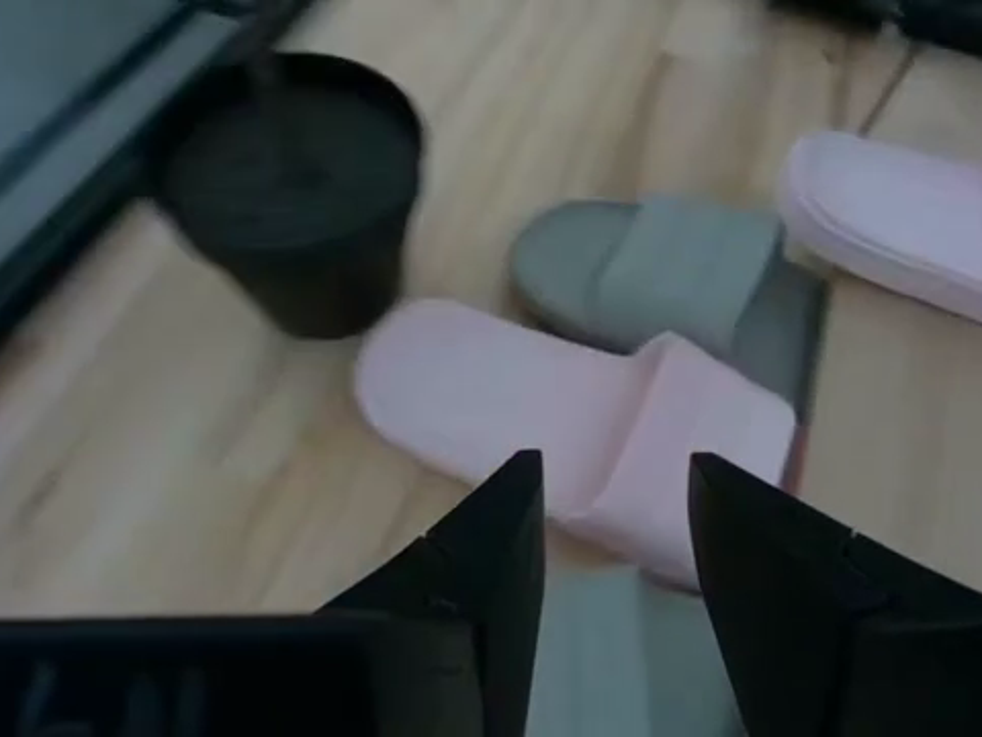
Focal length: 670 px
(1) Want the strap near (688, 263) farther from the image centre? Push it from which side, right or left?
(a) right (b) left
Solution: b
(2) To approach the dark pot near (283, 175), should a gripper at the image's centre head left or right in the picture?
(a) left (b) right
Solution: a
